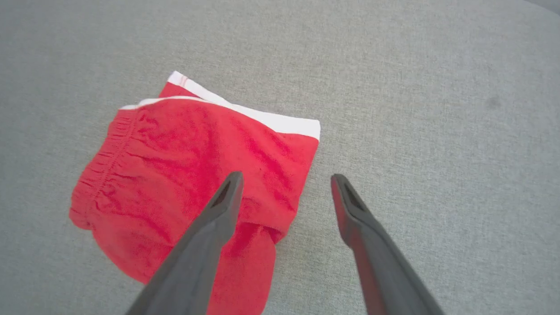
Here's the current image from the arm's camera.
The point at (66, 100) is at a depth of 22.8 centimetres.
Out of the garment at (193, 169) and the point at (94, 94), closest to the camera is the garment at (193, 169).
Seen from the camera, the point at (55, 49) lies at a depth of 25.0 centimetres.
Looking through the camera, the point at (259, 296) is about 16.6 centimetres away.
The z-distance from the camera to the point at (250, 169) is 18.0 centimetres.
A string stretched from the point at (485, 305) to the garment at (193, 169) would measure 25.7 centimetres.
The point at (272, 207) is at a depth of 17.1 centimetres.
Along the camera's viewing axis, the point at (485, 305) is 16.6 centimetres out.
